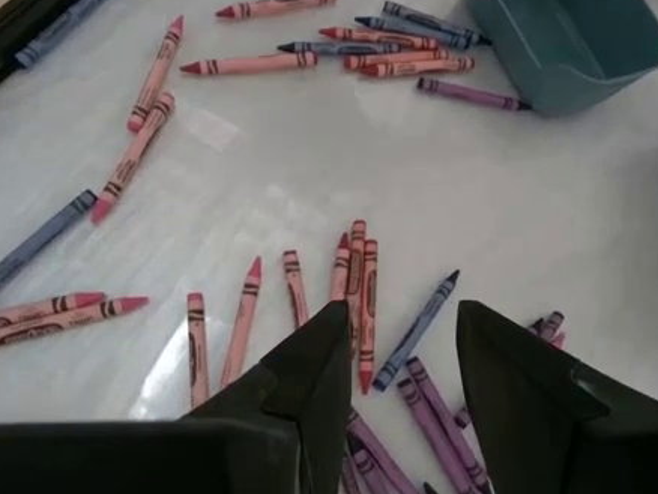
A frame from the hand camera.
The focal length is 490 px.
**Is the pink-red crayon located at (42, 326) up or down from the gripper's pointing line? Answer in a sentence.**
In the gripper's own frame, pointing straight at the pink-red crayon located at (42, 326) requires the gripper to move down.

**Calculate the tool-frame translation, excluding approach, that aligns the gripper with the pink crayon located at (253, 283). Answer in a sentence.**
The sideways and vertical offset from the gripper's axis to the pink crayon located at (253, 283) is 72 mm to the left and 63 mm down.

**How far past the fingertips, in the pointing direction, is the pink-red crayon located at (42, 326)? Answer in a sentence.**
That'd be 118 mm.

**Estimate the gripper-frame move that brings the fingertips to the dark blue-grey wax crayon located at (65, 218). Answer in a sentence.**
Shift 172 mm to the left, 24 mm down and 156 mm forward.

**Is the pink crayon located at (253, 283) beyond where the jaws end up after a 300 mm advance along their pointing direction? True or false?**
False.

